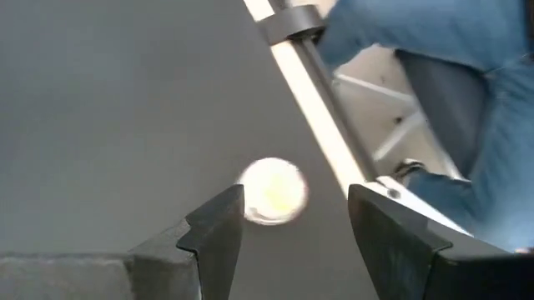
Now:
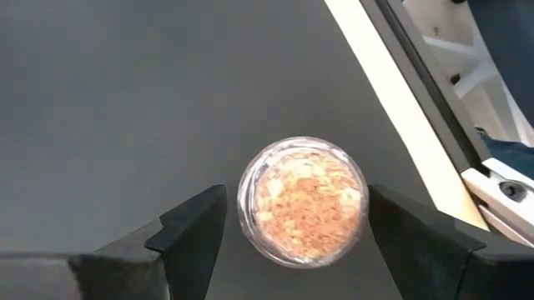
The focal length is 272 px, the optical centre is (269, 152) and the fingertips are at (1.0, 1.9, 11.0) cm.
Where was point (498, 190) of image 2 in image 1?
[386, 194]
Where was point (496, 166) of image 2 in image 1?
[386, 180]
